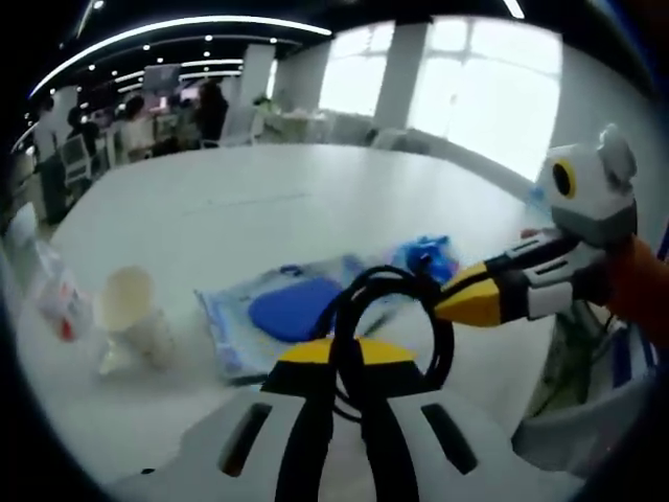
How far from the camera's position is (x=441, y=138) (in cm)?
218.6

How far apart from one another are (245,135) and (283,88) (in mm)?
4094

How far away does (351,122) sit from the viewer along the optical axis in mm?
2313

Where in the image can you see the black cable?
(389, 314)

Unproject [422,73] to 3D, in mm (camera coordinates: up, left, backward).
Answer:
(2181, -1009, -2061)

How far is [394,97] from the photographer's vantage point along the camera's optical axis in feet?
8.203

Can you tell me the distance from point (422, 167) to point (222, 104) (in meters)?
1.954

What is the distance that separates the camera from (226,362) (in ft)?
0.502

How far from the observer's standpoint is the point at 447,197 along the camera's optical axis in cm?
73.4

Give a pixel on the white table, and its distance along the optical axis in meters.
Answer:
(261, 199), 0.448 meters

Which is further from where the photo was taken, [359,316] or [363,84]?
[363,84]

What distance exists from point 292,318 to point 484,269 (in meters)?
0.185

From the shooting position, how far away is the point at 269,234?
1.135 ft

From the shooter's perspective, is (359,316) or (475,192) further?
(475,192)

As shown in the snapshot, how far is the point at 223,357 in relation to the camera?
0.509 feet

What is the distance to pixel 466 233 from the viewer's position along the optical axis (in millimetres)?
505

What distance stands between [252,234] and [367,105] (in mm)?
3428

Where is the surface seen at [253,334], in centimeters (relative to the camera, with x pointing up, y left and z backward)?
(-8.6, 8.8, -19.2)

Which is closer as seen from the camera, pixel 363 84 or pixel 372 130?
pixel 372 130
